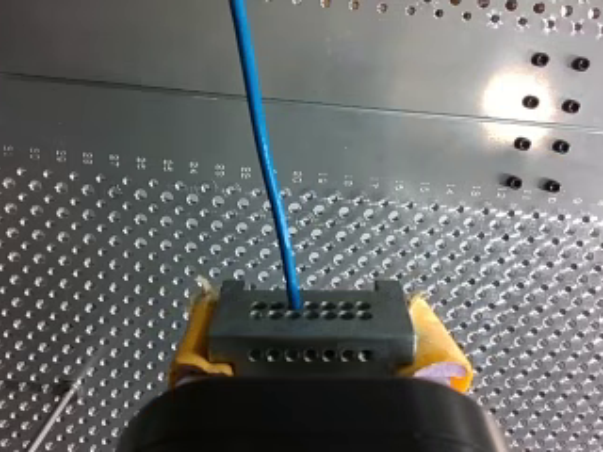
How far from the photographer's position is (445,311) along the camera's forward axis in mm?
471

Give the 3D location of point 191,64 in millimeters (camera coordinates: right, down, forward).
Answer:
(-80, -116, 414)

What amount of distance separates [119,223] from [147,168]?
0.166ft

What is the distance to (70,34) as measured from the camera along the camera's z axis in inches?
16.08

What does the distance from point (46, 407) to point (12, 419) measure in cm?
3.3

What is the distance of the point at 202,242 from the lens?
45.3 centimetres

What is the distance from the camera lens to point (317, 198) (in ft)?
1.455

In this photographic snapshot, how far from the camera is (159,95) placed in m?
0.421

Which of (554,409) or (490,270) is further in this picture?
(554,409)

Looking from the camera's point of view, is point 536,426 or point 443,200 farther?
point 536,426

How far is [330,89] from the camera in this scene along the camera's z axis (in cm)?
42.0

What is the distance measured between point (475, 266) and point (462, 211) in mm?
48

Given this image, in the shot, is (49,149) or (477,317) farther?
(477,317)

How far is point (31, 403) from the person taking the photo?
0.495 meters

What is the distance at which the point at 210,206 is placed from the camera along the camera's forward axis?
1.460ft

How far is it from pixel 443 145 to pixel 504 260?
10.9cm

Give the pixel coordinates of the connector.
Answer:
(311, 330)

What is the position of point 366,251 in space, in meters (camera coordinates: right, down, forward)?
(0.052, 0.021, 0.456)
